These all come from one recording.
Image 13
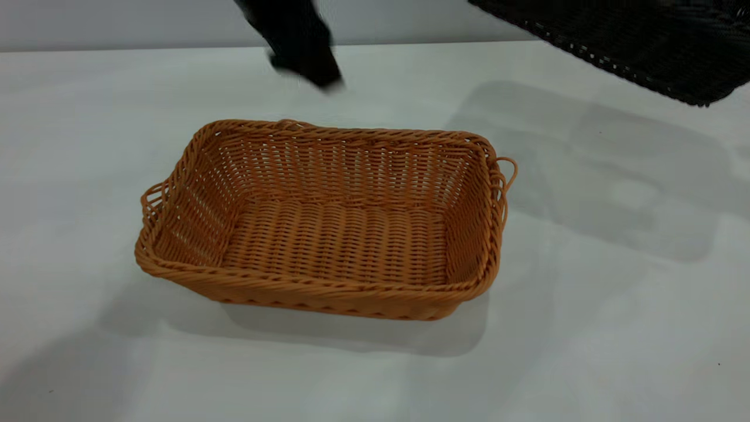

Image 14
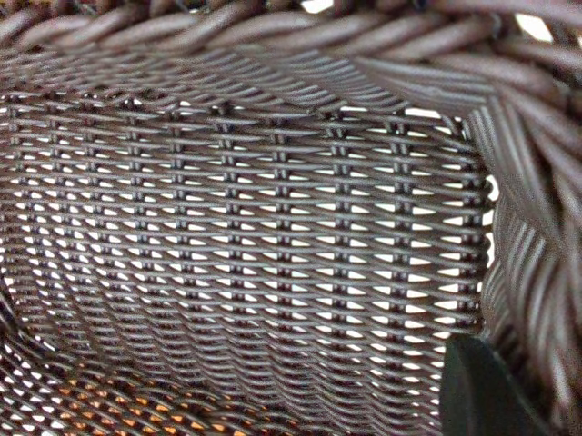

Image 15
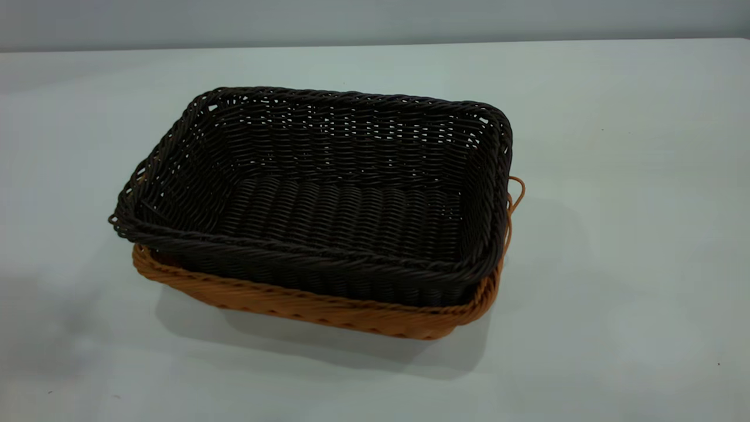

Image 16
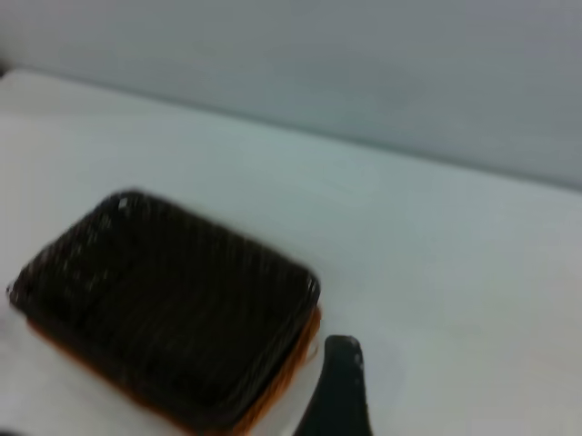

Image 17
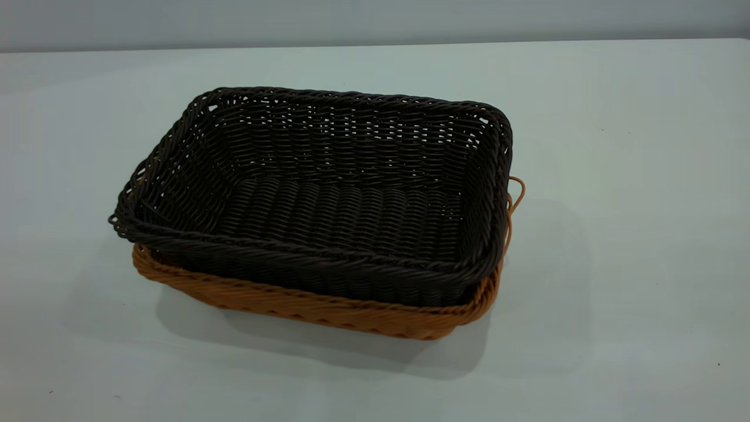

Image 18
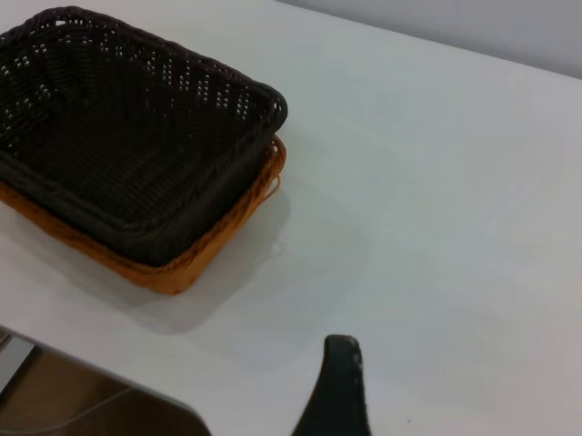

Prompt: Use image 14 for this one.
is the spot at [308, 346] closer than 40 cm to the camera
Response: yes

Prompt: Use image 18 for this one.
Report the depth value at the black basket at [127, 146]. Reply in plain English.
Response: It's roughly 60.4 cm from the lens.

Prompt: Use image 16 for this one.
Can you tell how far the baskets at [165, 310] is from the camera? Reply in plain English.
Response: Somewhere near 69.1 cm.

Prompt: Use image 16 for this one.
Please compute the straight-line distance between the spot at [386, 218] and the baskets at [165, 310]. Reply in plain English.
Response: About 32.9 cm, straight-line.

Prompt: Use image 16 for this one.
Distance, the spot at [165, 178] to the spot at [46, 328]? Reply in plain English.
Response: roughly 33.9 cm

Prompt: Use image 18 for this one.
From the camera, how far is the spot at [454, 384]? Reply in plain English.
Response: About 48.6 cm.

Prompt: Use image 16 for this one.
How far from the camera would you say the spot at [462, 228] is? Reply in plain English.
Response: Roughly 76.5 cm.

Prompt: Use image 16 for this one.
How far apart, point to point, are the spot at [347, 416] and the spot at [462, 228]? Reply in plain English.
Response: 71.1 cm

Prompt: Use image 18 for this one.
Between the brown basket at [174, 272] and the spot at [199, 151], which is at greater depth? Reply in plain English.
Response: The spot at [199, 151] is the farther one.

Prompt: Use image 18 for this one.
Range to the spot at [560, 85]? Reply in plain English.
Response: About 71.2 cm from the camera.

